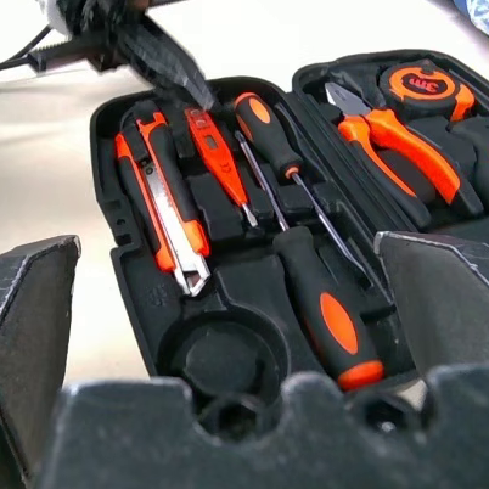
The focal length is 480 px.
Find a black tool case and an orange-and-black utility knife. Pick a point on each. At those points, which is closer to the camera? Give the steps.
Black tool case: at (232, 341), depth ~ 22.6 cm
Orange-and-black utility knife: at (419, 89), depth ~ 34.4 cm
Depths: 22.6 < 34.4
Closer: black tool case
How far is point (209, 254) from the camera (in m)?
0.26
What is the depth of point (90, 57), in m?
0.30
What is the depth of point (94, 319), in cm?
25.3
